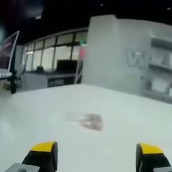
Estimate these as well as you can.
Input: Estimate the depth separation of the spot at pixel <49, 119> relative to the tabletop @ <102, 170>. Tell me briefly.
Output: Depth-wise, the spot at pixel <49, 119> exceeds the tabletop @ <102, 170> by 0.19m.
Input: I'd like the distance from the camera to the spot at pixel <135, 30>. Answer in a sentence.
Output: The camera is separated from the spot at pixel <135, 30> by 2.05m.
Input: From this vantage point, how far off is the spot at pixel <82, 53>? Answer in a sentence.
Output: Judging by eye, the spot at pixel <82, 53> is 2.91m from the camera.
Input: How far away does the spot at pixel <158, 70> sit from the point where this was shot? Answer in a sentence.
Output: Measured from the camera, the spot at pixel <158, 70> is 1.74m away.
